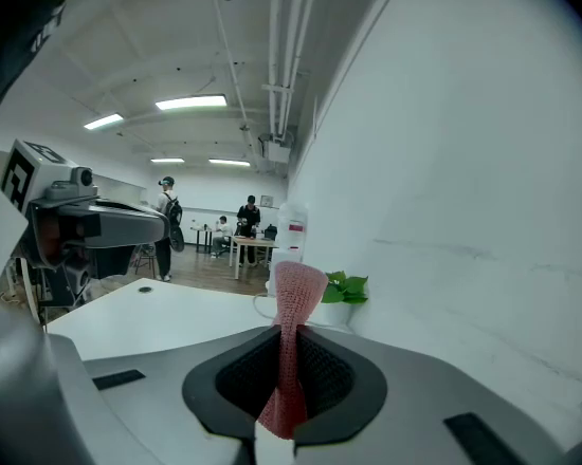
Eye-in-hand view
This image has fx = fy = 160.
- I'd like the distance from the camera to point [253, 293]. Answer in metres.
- 2.40m.
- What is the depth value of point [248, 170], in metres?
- 4.62m.
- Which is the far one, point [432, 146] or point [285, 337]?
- Point [432, 146].
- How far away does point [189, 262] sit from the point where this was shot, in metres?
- 3.37m.
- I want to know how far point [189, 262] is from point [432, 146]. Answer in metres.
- 4.18m.
